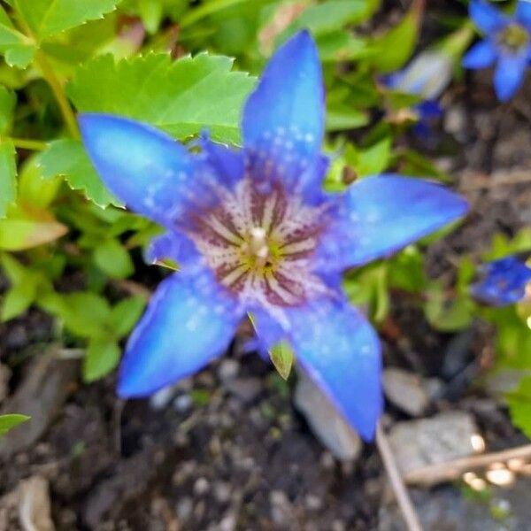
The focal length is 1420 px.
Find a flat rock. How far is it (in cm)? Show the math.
Position in the image: (326, 420)
Endpoints: (298, 371), (354, 458)
Size in the image = √((354 - 298)² + (458 - 371)²) = 103 px
Actual size ≈ 1.7 cm
Distance from the camera = focal length · actual size / size in the image = 1420 · 1.7 / 103 = 23.4 cm
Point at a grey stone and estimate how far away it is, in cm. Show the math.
Position in the image: (433, 440)
Endpoints: (393, 450), (476, 428)
Size in the image = √((476 - 393)² + (450 - 428)²) = 86 px
Actual size ≈ 1.4 cm
Distance from the camera = focal length · actual size / size in the image = 1420 · 1.4 / 86 = 23.1 cm
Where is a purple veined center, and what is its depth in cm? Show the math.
Position in the image: (261, 243)
Endpoints: (211, 206), (327, 291)
Size in the image = √((327 - 211)² + (291 - 206)²) = 144 px
Actual size ≈ 1.8 cm
Distance from the camera = focal length · actual size / size in the image = 1420 · 1.8 / 144 = 17.8 cm
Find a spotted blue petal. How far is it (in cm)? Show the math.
Position in the image: (286, 114)
Endpoints: (275, 176), (303, 31)
Size in the image = √((303 - 275)² + (176 - 31)²) = 148 px
Actual size ≈ 1.7 cm
Distance from the camera = focal length · actual size / size in the image = 1420 · 1.7 / 148 = 16.3 cm
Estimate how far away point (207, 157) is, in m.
0.169
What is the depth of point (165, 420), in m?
0.230
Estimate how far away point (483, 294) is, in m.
0.232
